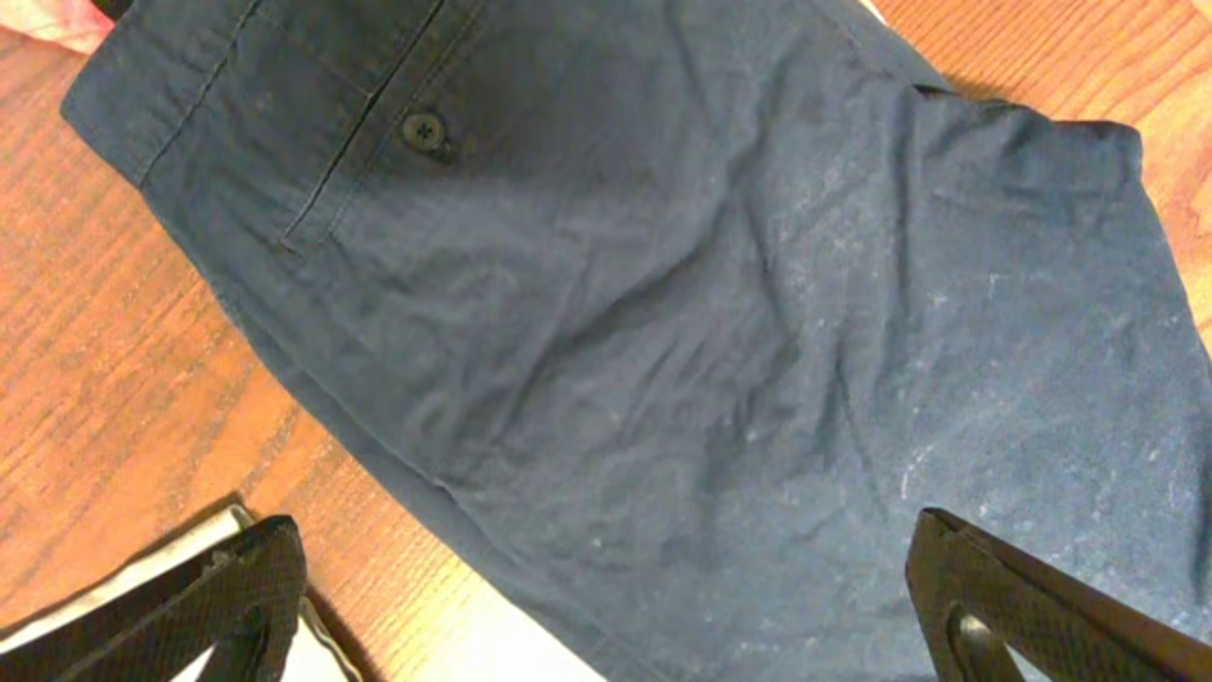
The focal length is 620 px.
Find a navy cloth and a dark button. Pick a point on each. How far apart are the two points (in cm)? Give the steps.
Navy cloth: pixel (705, 296), depth ~ 24.8 cm
Dark button: pixel (423, 124), depth ~ 23.6 cm
Gap across the image ~ 12.9 cm
Depth gap = 24.8 - 23.6 = 1.2 cm
Distance = sqrt(gap across the image**2 + depth gap**2) = sqrt(12.9**2 + 1.2**2) = 13.0 cm
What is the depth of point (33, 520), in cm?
24.8
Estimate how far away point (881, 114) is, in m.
0.24
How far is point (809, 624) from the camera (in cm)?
26.4
